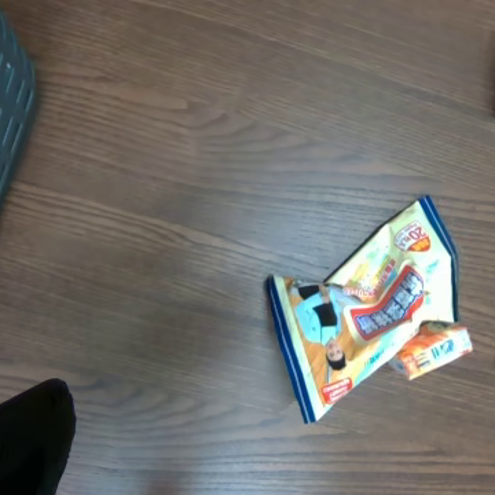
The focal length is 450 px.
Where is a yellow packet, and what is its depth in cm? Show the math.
Location: (347, 318)
Endpoints: (283, 354), (457, 262)
Size in the image = sqrt((457 - 283)^2 + (354 - 262)^2) = 197 px
Real size: about 19.8 cm
Depth = focal length * real size / size in the image = 450 * 19.8 / 197 = 45.2 cm
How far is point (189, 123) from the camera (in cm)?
44.8
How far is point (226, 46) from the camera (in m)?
0.457
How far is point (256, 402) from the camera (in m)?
0.448
